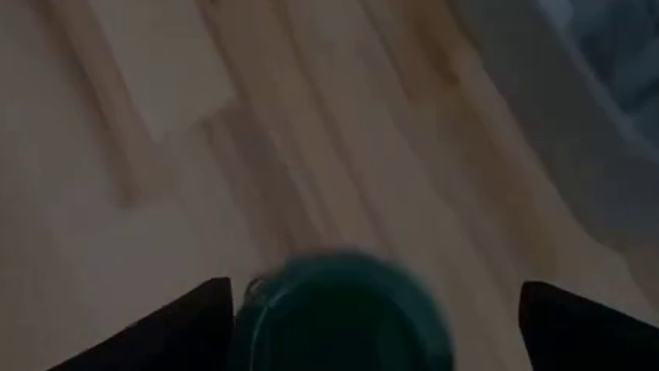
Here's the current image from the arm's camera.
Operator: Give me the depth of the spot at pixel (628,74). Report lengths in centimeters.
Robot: 18.9
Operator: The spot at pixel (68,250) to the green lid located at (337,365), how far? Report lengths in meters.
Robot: 0.149
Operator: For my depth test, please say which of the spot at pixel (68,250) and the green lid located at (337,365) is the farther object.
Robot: spot at pixel (68,250)
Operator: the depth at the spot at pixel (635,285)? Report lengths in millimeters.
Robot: 216
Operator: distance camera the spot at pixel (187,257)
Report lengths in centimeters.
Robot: 20.2
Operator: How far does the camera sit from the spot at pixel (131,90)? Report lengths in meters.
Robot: 0.221
